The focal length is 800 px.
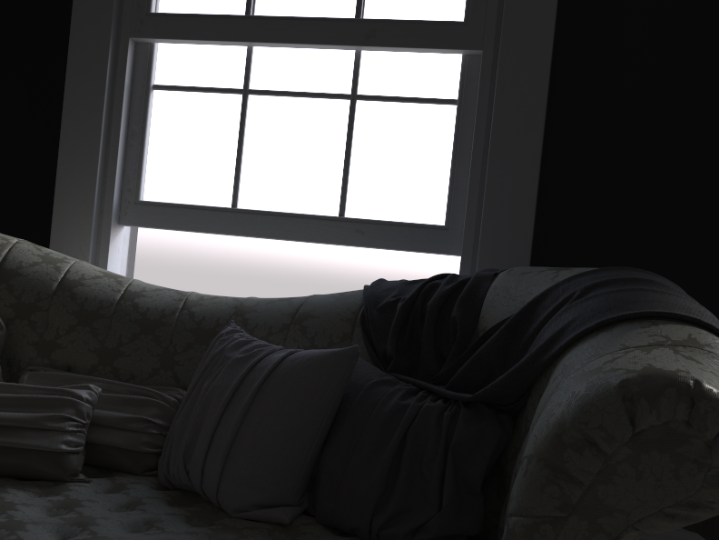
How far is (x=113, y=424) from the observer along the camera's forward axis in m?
2.21

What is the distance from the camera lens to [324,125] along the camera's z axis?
3054 millimetres

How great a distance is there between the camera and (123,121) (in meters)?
3.17

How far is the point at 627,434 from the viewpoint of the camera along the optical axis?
46.8 inches

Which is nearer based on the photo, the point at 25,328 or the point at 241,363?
the point at 241,363

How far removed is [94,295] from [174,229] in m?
0.64

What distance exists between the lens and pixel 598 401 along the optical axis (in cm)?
122

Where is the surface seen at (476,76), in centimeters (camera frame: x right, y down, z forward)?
(42, -69, 291)

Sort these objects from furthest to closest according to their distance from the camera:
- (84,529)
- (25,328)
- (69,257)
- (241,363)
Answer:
(69,257) → (25,328) → (241,363) → (84,529)

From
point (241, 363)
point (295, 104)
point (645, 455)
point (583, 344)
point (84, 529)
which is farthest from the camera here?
point (295, 104)

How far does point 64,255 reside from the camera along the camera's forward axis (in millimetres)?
2747

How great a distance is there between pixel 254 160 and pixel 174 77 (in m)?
0.47

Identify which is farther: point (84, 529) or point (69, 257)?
point (69, 257)

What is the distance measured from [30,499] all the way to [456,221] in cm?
168

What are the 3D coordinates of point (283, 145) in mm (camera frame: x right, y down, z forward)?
(-288, -473, 3088)

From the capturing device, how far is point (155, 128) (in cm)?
321

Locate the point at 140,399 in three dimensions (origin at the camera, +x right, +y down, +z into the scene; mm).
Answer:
(-620, 366, 2270)

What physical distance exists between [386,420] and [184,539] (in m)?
0.53

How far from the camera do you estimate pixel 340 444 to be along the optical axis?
6.34 ft

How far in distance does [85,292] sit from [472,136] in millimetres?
1425

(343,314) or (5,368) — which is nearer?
(343,314)

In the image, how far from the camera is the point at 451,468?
5.81ft

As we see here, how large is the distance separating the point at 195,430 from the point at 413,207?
4.21 feet
